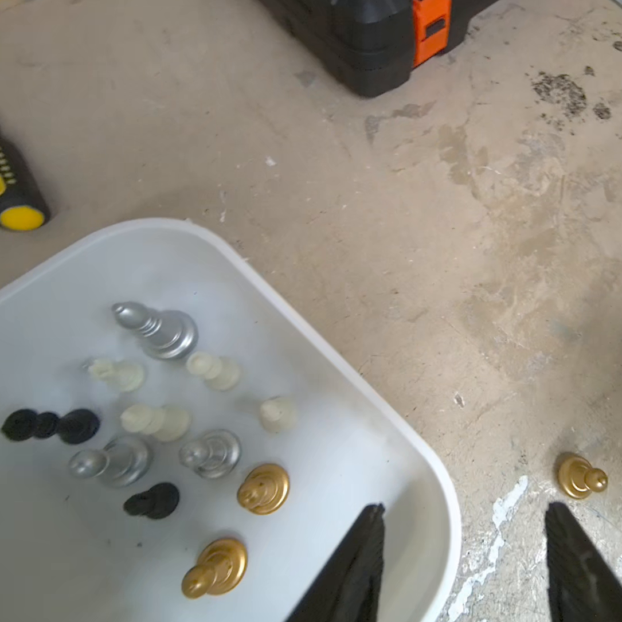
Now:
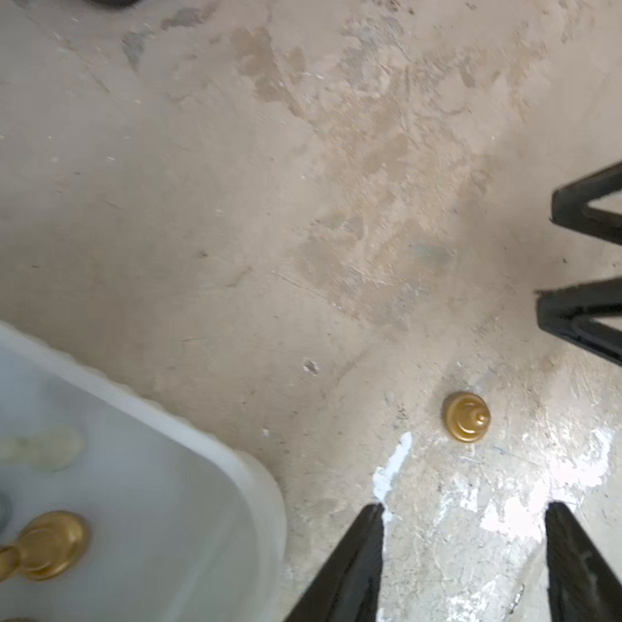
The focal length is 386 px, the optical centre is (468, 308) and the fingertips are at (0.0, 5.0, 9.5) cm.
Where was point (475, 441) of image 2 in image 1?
[579, 499]
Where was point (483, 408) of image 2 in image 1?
[592, 473]
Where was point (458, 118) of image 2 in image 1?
[598, 225]
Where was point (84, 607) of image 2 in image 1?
[277, 546]
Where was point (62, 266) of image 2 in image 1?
[300, 278]
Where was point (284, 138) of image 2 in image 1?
[465, 214]
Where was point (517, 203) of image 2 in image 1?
out of view
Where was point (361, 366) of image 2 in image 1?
[496, 410]
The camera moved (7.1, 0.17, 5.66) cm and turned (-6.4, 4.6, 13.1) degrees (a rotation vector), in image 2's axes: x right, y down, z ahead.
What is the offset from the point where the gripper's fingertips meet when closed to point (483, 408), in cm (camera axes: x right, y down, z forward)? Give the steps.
In image 1: (592, 473)
Lens distortion: small
Corrected for the turn = (592, 473) rotated by (6.4, -4.6, -13.1) degrees = (582, 395)
Disparity in x = 582 - 483 = 99 px
Pixels from centre = 582 - 468 = 114 px
Depth = (focal length * move right - pixels from centre * move ahead) / disparity = (386 * 7.1 - 114 * 5.66) / 99 = (2740.6 - 645.24) / 99 = 2095.36 / 99 = 21.2 cm
Right of the camera: about 0.8 cm
Down from the camera: about 5.2 cm
From the fingertips = (right, down, depth) - fingertips = (0.8, 5.2, 21.2) - (0.0, 5.0, 9.5) = (0.8, 0.2, 11.7) cm
Would the fingertips close on that exact spot? no
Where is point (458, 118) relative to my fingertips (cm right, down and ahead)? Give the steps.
In image 1: (598, 225)
Lens distortion: small
Corrected for the turn = (598, 225) rotated by (6.4, -4.6, -13.1) degrees = (541, 157)
Disparity in x = 541 - 458 = 83 px
Pixels from centre = 541 - 468 = 73 px
Depth = (focal length * move right - pixels from centre * move ahead) / disparity = (386 * 7.1 - 73 * 5.66) / 83 = (2740.6 - 413.18) / 83 = 2327.42 / 83 = 28.0 cm
Right of the camera: about -0.7 cm
Down from the camera: about -12.9 cm
From the fingertips = (right, down, depth) - fingertips = (-0.7, -12.9, 28.0) - (0.0, 5.0, 9.5) = (-0.7, -17.9, 18.5) cm
Would the fingertips close on that exact spot? no
